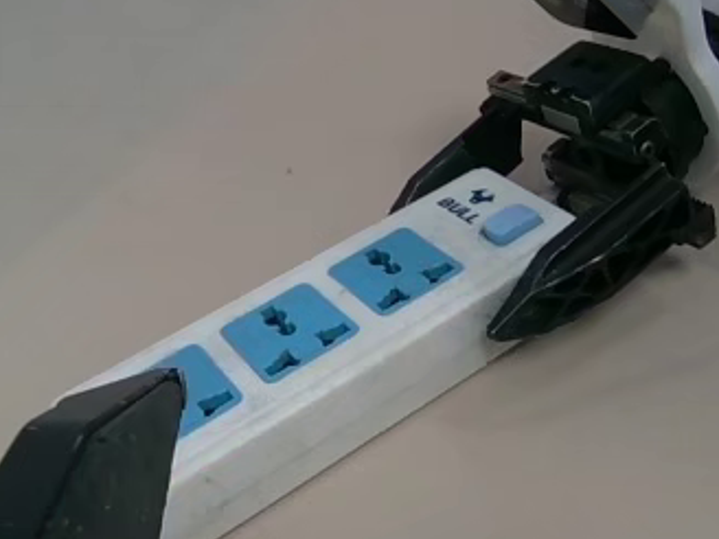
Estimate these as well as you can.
1. Depth of the spot at (682, 375) from the viewer?
0.275 m
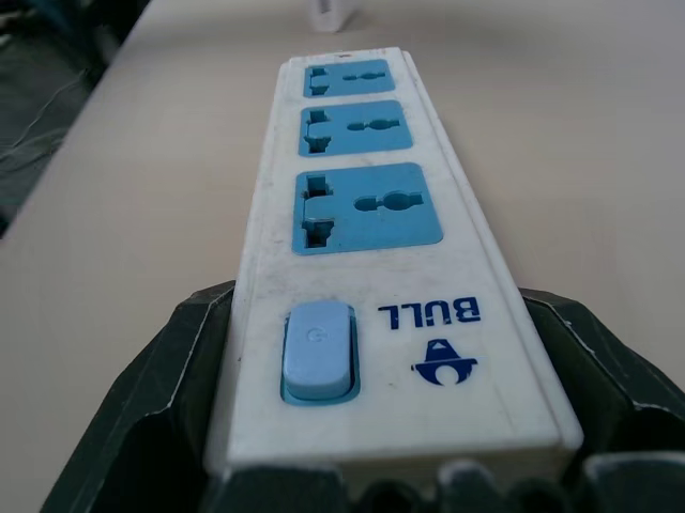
2. Depth of the spot at (233, 358) from the viewer?
0.072 m
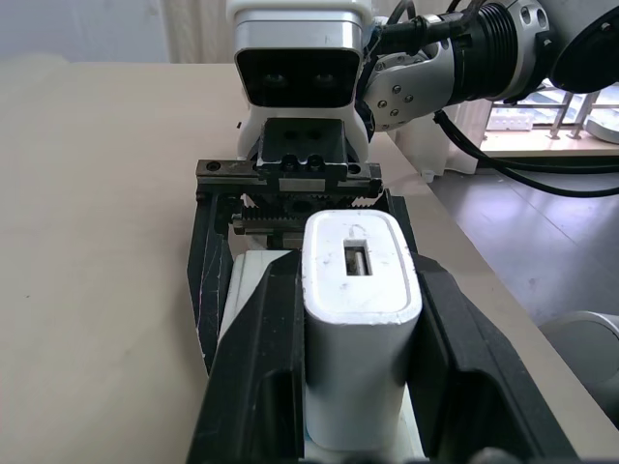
3. Depth of the spot at (27, 445) from the viewer?
0.138 m
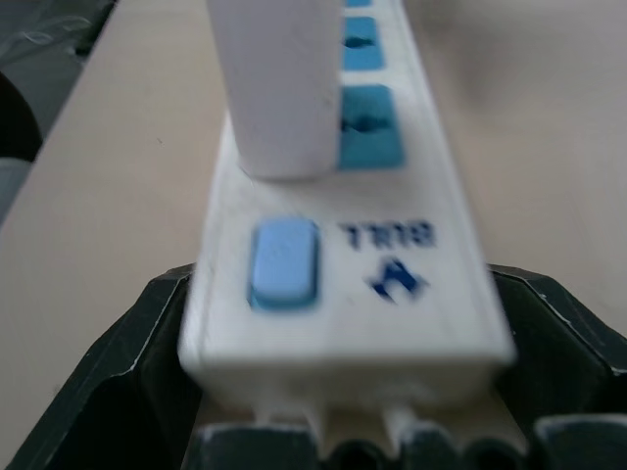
4. Depth of the spot at (343, 235) from the viewer?
0.074 m
